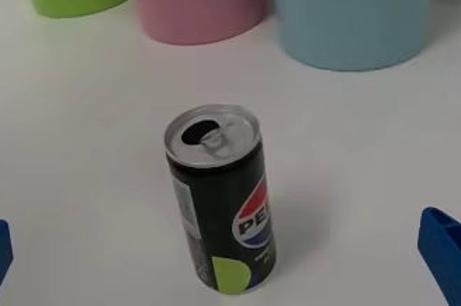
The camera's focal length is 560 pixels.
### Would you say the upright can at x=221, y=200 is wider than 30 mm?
Yes.

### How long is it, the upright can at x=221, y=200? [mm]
About 113 mm.

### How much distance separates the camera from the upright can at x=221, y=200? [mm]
About 285 mm.

